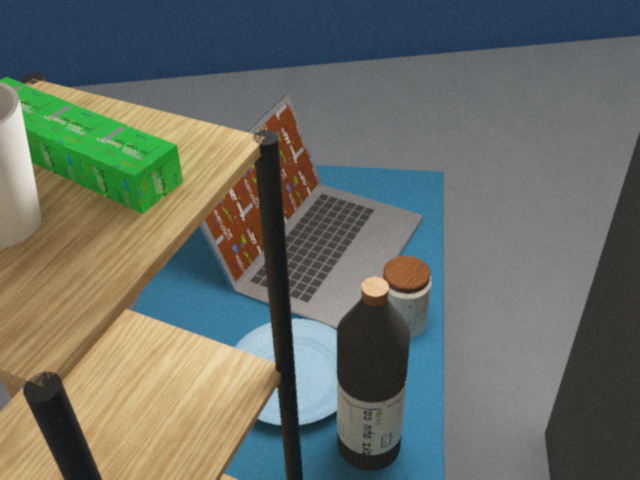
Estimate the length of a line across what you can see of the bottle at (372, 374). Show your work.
Real size ≈ 8.3 cm
Endpoints: (337, 374), (406, 374)
Apparent size = 406 − 337 = 69 px
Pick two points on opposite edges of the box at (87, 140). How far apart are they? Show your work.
Real size ≈ 5.3 cm
Endpoints: (72, 180), (98, 114)
Apparent size = √((98 − 72)² + (180 − 114)²) = 71 px
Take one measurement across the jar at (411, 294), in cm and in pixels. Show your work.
Real size ≈ 12.6 cm
Endpoints: (399, 256), (423, 330)
Apparent size = √((423 − 399)² + (330 − 256)²) = 78 px
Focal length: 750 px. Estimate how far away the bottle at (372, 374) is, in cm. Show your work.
Depth = focal length × real size / apparent size = 750 × 8.3 / 69 = 90.2 cm
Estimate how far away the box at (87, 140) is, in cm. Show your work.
Depth = focal length × real size / apparent size = 750 × 5.3 / 71 = 56.0 cm
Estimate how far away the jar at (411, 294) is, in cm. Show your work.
Depth = focal length × real size / apparent size = 750 × 12.6 / 78 = 121.2 cm
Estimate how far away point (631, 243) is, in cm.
140.5
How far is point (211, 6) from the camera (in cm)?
334.5
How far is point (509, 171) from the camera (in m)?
2.950
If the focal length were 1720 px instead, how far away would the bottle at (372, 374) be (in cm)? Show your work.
Depth = focal length × real size / apparent size = 1720 × 8.3 / 69 = 206.9 cm
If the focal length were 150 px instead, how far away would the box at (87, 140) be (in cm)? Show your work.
Depth = focal length × real size / apparent size = 150 × 5.3 / 71 = 11.2 cm
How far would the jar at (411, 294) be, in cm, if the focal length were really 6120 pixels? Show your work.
Depth = focal length × real size / apparent size = 6120 × 12.6 / 78 = 988.6 cm
